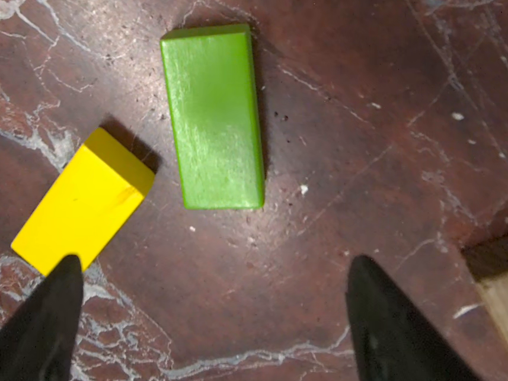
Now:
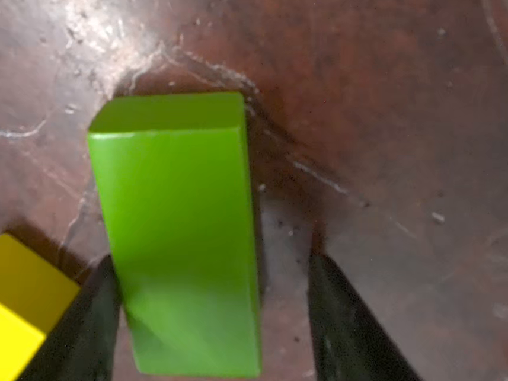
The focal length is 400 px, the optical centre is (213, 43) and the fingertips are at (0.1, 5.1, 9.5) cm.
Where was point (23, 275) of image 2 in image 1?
[113, 149]
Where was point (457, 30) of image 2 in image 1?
out of view
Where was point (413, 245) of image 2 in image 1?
[362, 126]
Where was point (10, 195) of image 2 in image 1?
[105, 100]
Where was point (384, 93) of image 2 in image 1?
[333, 21]
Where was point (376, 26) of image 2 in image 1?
out of view
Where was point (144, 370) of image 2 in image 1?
[190, 206]
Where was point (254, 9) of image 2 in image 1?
out of view
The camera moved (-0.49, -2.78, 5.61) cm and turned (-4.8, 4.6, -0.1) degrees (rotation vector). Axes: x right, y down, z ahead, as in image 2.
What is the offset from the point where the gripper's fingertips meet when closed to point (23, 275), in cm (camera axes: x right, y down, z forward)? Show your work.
Match in image 1: (113, 149)
Lens distortion: small
Corrected for the turn = (113, 149) rotated by (4.8, -4.6, 0.1) degrees = (80, 116)
Shift in y = 116 - 275 = -159 px
Pixels from centre = 116 - 43 = 73 px
Depth = (focal length * move down - pixels from centre * move ahead) / shift = (400 * (-2.78) - 73 * 5.61) / (-159) = (-1112 - 409.53) / (-159) = -1521.53 / (-159) = 9.6 cm
Right of the camera ~ -4.5 cm
Down from the camera ~ 5.2 cm
From the fingertips = (right, down, depth) - fingertips = (-4.5, 5.2, 9.6) - (0.1, 5.1, 9.5) = (-4.6, 0.1, 0.1) cm
Between the fingers? maybe
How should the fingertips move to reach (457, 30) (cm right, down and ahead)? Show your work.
Match in image 1: out of view, so can't triangulate
Depth ~ 7.6 cm
Right of the camera = (x - centre x) * depth / focal length = (457 - 213) * 7.6 / 400 = 4.6 cm
Down from the camera = (y - centre y) * depth / focal length = (30 - 43) * 7.6 / 400 = -0.2 cm
From the fingertips = (right, down, depth) - fingertips = (4.6, -0.2, 7.6) - (0.1, 5.1, 9.5) = (4.5, -5.3, -1.9) cm
Between the fingers? no
